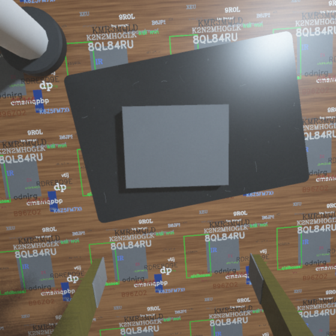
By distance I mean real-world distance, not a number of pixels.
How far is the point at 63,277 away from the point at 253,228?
33.0cm

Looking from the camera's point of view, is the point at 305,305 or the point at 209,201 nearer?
the point at 209,201

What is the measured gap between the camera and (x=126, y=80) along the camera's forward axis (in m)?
0.37

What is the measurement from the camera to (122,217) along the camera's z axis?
1.320 feet

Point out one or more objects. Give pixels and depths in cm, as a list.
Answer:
- box (176, 146): 36.5 cm

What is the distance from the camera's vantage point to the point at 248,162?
397 millimetres

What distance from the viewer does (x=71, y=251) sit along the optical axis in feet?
1.34

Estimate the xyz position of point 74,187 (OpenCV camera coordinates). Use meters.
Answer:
(-0.151, 0.032, 0.394)

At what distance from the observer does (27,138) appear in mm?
381

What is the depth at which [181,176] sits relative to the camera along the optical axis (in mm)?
371

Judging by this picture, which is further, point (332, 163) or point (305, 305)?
point (305, 305)

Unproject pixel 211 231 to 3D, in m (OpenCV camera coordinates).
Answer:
(0.073, 0.107, 0.411)

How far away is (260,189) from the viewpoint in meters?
0.40

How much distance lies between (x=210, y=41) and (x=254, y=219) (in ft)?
0.96

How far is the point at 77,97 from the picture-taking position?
37.5 cm

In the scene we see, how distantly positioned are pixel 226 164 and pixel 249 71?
14.9 cm

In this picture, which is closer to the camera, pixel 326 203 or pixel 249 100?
pixel 249 100

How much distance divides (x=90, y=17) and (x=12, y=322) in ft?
1.69
